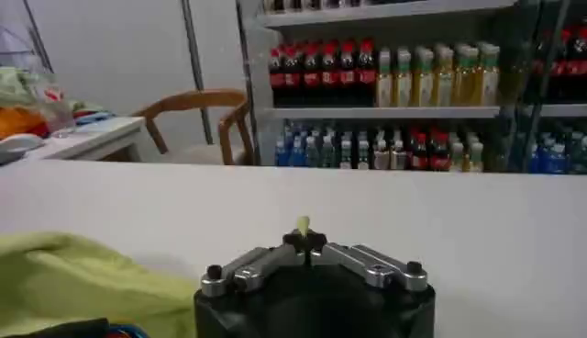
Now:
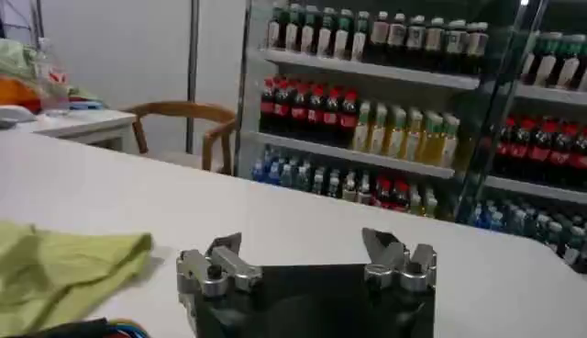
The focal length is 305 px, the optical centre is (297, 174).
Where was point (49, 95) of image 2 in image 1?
[53, 115]
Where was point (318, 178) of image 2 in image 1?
[346, 145]
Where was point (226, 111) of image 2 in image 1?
[236, 93]
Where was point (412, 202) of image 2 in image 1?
[454, 151]
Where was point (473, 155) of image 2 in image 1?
[522, 85]
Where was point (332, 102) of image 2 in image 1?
[346, 58]
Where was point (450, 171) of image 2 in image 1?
[495, 108]
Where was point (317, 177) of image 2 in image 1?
[345, 144]
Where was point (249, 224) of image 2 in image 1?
[277, 222]
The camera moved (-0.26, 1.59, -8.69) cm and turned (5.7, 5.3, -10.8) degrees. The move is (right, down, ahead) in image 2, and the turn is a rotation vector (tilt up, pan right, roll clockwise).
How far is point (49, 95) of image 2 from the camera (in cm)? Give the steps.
In image 1: (53, 115)
Lens distortion: small
With the camera's turn undone = (53, 115) rotated by (-5.7, -5.3, 10.8) degrees = (23, 93)
Parallax in x = 23 - 49 = -26 px
Pixels from centre = 23 - 297 = -274 px
Depth = (focal length × move right - pixels from centre × move ahead) / parallax = (305 × (-0.26) - (-274) × (-8.69)) / (-26) = (-79.3 - 2381.06) / (-26) = -2460.36 / (-26) = 94.6 cm
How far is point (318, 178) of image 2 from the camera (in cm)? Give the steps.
In image 1: (346, 145)
Lens distortion: small
With the camera's turn undone = (346, 145) rotated by (-5.7, -5.3, 10.8) degrees = (319, 182)
Parallax in y = 182 - 178 = 4 px, too small to triangulate
Depth ≈ 139.4 cm
